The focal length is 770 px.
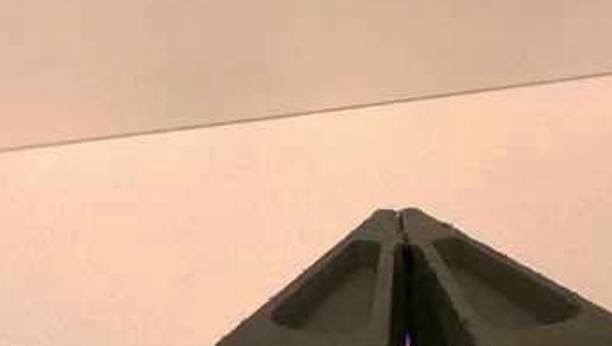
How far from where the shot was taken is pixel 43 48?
627 millimetres

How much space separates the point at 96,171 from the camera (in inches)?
25.76

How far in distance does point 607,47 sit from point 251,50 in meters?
0.309

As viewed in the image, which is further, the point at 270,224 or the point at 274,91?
the point at 274,91

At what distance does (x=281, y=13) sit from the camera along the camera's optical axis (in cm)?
61.1

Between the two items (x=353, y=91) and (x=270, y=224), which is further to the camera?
(x=353, y=91)

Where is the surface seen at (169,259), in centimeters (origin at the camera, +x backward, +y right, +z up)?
(-58.6, -10.1, -6.4)

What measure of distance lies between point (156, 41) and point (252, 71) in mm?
83

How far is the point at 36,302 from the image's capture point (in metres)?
0.576

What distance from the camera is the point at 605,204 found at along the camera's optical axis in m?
0.563

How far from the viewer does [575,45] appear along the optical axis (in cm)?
64.7

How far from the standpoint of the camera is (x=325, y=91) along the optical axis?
0.670 meters

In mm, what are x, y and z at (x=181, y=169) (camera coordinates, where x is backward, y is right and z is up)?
(-646, -102, 4)

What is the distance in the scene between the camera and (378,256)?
0.115 meters

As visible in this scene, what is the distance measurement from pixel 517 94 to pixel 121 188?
0.342 metres

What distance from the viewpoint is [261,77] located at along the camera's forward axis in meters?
0.656

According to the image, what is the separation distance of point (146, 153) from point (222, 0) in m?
0.150

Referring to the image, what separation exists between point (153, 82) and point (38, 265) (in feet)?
0.566

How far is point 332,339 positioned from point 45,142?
0.650 meters

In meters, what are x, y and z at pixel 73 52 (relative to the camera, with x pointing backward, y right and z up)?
(-0.631, -0.188, 0.099)
